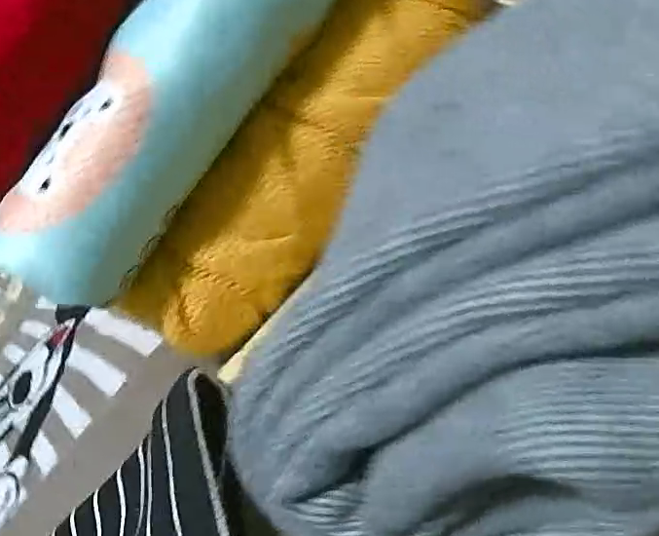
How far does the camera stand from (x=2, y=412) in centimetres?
39.1

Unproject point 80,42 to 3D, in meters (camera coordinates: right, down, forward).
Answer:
(-0.063, -0.063, 0.182)

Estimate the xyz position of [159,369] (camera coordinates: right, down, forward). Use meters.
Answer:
(-0.063, 0.038, 0.263)

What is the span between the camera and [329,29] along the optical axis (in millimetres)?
195

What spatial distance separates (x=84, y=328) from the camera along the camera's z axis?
0.37 meters

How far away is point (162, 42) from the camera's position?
177 millimetres

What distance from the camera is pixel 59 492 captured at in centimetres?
25.3

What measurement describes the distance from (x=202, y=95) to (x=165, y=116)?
0.036 feet

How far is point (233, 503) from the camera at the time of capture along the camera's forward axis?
143 mm

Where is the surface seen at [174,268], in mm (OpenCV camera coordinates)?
(-42, 0, 197)

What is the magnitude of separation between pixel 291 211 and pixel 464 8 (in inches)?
2.98

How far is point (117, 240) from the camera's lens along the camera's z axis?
7.12 inches

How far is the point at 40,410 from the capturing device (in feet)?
1.11

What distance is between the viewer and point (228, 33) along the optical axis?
17.9 centimetres

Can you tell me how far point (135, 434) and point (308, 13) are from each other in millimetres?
149

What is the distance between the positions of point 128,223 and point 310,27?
72mm
